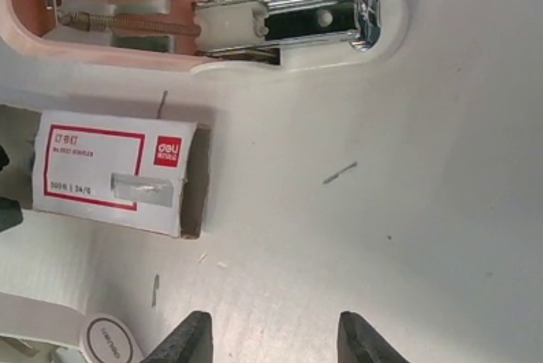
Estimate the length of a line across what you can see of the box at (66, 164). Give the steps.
Actual span ≈ 3.7 cm
Opposite edges: (60, 213), (73, 111)
Apparent span = √((73 - 60)² + (213 - 111)²) = 103 px
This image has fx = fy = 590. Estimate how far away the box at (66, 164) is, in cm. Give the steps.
Distance = focal length × actual span / apparent span = 590 × 3.7 / 103 = 21.2 cm
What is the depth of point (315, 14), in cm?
17.1
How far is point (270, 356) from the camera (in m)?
0.20
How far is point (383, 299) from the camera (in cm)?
18.5
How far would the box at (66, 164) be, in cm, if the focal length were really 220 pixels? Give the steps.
Distance = focal length × actual span / apparent span = 220 × 3.7 / 103 = 7.9 cm
